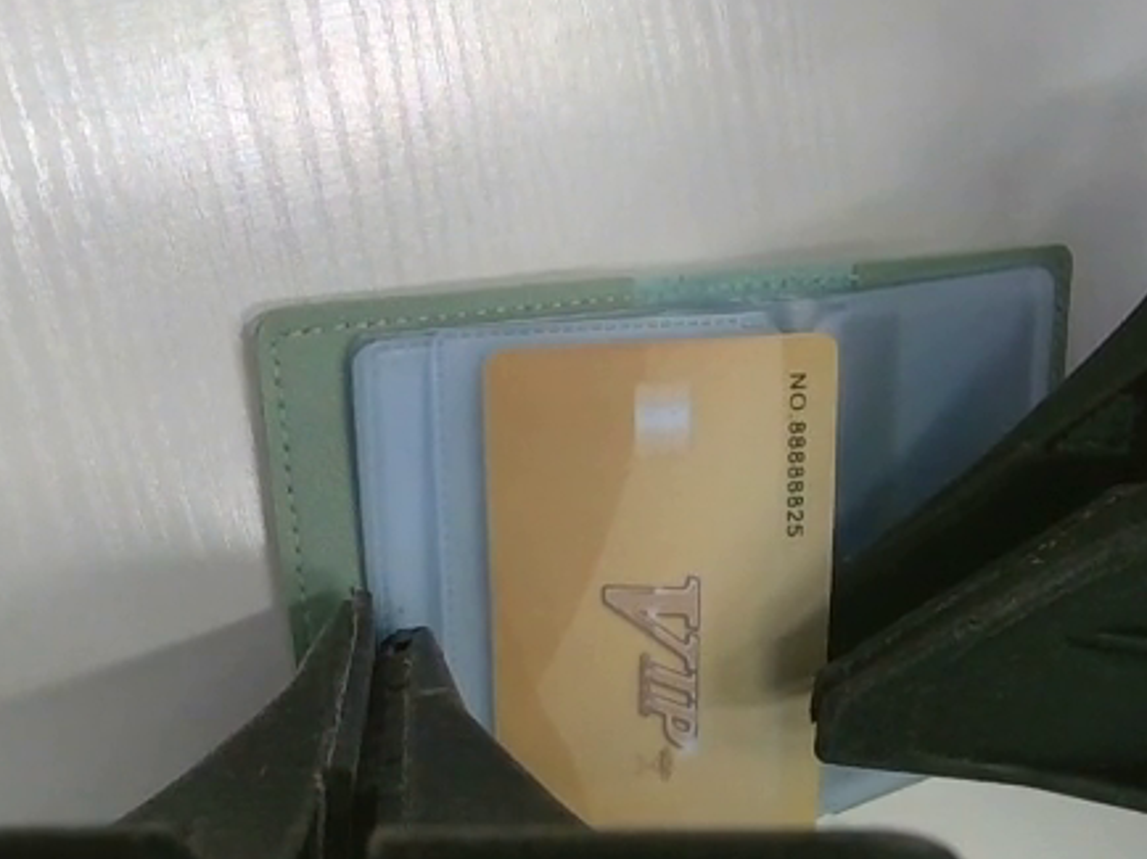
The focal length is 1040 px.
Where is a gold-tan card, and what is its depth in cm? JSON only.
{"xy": [659, 469], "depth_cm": 15.1}
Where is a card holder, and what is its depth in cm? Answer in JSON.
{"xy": [947, 360], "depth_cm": 17.8}
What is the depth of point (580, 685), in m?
0.157
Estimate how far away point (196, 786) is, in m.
0.086
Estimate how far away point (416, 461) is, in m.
0.146
